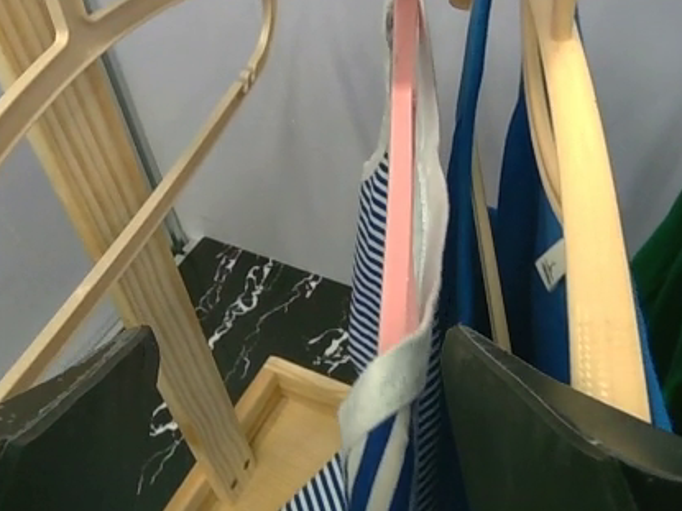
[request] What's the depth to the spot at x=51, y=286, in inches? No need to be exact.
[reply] 29 in.
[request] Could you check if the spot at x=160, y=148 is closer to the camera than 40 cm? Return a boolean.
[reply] False
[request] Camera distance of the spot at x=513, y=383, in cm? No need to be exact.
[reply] 10 cm.
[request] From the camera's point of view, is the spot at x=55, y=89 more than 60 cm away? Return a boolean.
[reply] False
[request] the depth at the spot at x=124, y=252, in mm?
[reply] 330 mm.
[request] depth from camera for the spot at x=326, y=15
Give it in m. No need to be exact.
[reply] 0.52 m.
